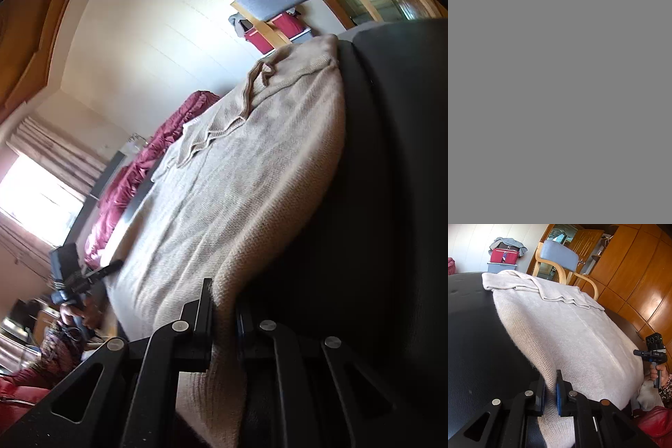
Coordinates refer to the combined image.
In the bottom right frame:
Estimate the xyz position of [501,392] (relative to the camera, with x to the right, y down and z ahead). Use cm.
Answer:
(-6.3, 6.1, 9.0)

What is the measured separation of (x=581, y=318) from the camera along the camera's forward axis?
0.29 metres

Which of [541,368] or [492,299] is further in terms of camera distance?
[492,299]

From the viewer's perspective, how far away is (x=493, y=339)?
0.13 meters

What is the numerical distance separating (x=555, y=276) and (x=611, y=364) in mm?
3145

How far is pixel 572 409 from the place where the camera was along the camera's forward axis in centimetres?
6.4

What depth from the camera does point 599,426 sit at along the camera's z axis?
1.90 inches

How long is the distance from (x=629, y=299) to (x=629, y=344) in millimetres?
1156

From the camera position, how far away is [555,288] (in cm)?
34.1

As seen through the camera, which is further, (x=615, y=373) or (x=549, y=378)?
(x=615, y=373)

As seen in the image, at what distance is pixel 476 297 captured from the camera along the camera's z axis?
0.18 metres

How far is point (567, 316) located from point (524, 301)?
0.11 meters

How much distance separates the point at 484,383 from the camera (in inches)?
3.43

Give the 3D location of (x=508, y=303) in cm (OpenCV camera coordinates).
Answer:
(-9.3, -6.1, 17.3)

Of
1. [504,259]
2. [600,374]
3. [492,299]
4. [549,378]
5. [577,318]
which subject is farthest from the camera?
[504,259]

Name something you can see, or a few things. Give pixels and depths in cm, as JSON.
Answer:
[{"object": "beige sweater", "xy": [561, 334], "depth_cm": 19.9}, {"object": "chair", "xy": [558, 256], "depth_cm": 76.7}, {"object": "storage box", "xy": [502, 267], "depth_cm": 146.8}]

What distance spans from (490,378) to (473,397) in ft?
0.10

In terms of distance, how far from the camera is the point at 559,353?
162 mm
